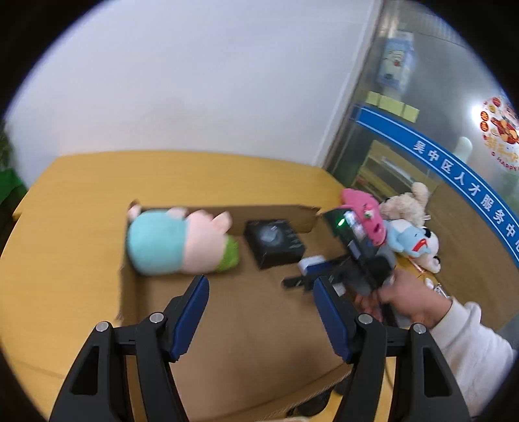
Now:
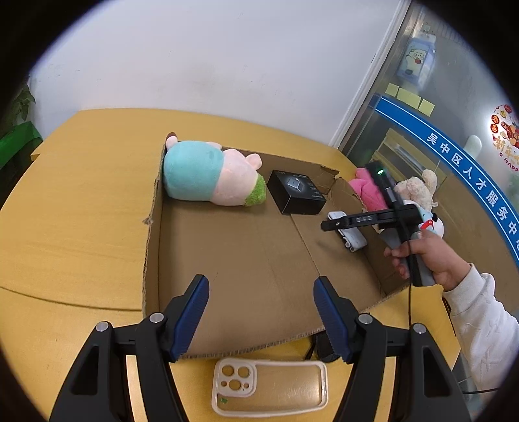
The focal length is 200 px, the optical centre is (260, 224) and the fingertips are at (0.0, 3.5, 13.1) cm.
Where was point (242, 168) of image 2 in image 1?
[208, 237]
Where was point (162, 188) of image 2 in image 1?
[131, 269]
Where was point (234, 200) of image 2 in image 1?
[205, 268]
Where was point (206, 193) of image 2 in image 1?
[175, 267]
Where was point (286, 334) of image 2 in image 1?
[267, 396]
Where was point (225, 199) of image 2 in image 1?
[195, 269]
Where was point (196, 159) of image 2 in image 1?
[157, 237]
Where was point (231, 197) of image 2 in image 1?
[201, 267]
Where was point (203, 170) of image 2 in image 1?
[167, 247]
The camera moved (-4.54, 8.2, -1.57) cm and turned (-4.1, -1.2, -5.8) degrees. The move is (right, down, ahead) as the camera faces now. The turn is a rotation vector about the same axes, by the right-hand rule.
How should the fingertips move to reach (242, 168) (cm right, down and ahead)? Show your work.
In image 1: (208, 237)
Lens distortion: small
Corrected for the turn = (208, 237) rotated by (4.1, 1.2, 5.8) degrees = (212, 218)
Disparity in y = 218 − 168 = 50 px
Pixels from centre = 218 − 224 = -6 px
Depth = (focal length × move down − pixels from centre × move ahead) / disparity = (200 × 8.2 − (-6) × (-1.57)) / 50 = (1640 − 9.42) / 50 = 1630.58 / 50 = 32.6 cm
Right of the camera ≈ -3.0 cm
Down from the camera ≈ -9.3 cm
Offset = (right, down, depth) − fingertips = (-3.0, -9.3, 32.6) − (0.0, 3.5, 13.1) = (-3.0, -12.8, 19.5) cm
Between the fingers? no
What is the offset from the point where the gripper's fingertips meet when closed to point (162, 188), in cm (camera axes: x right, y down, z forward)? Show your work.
In image 1: (131, 269)
Lens distortion: too large to triangulate
Estimated depth ≈ 28.5 cm
Right of the camera ≈ -15.5 cm
Down from the camera ≈ -5.6 cm
Offset = (right, down, depth) − fingertips = (-15.5, -5.6, 28.5) − (0.0, 3.5, 13.1) = (-15.5, -9.1, 15.4) cm
Between the fingers? no
